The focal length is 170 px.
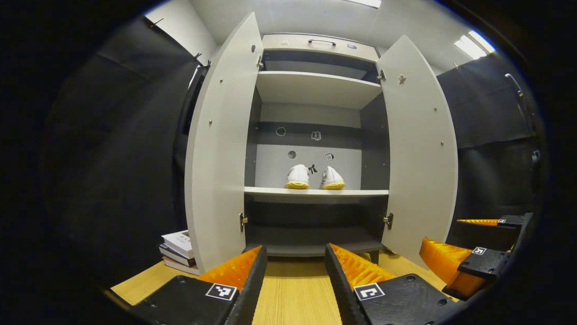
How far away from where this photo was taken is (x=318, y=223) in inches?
28.67

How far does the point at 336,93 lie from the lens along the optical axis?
0.644m

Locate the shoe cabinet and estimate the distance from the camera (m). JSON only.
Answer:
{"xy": [315, 88], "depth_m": 0.623}

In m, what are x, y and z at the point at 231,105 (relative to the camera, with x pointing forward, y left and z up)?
(0.370, 0.140, 0.160)

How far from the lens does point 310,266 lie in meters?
0.512

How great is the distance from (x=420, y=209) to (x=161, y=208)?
111.9 cm

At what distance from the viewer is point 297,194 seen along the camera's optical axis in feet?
1.684

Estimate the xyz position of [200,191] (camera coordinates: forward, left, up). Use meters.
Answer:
(0.252, 0.150, -0.052)

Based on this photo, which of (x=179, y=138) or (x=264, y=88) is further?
(x=179, y=138)

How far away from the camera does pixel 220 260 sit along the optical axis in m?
0.284

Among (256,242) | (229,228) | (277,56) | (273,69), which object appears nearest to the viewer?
(229,228)

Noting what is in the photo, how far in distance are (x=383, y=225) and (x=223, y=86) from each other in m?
0.690

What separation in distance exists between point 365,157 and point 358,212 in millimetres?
304

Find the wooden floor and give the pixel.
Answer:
[292,308]

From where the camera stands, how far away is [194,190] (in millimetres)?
231

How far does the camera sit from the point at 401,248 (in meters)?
0.366

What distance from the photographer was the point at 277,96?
0.704 m

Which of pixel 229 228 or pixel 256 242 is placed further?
pixel 256 242

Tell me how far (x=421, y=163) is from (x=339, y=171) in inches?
16.57
